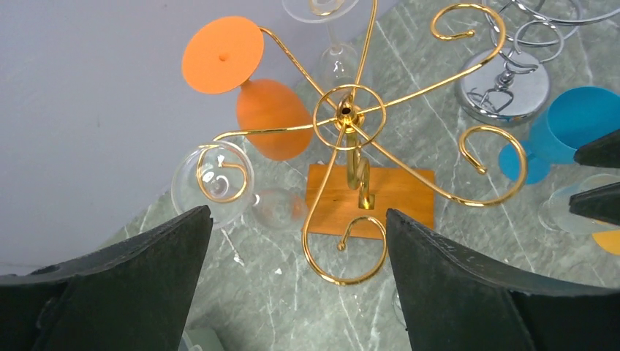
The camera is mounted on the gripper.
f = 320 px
Looking at this photo, is the surface at (332, 264) or the surface at (157, 325) farther from where the picture was taken?
Answer: surface at (332, 264)
Ranking the surface at (403, 216) and the surface at (456, 303) by distance from the camera, which comes out farther?
Answer: surface at (403, 216)
distance camera the surface at (153, 276)
I need it in centimeters. Just the number.
Answer: 9.7
Estimate the distance from the camera to the surface at (199, 233). I need it in centimeters. Just the number.
Answer: 13.6
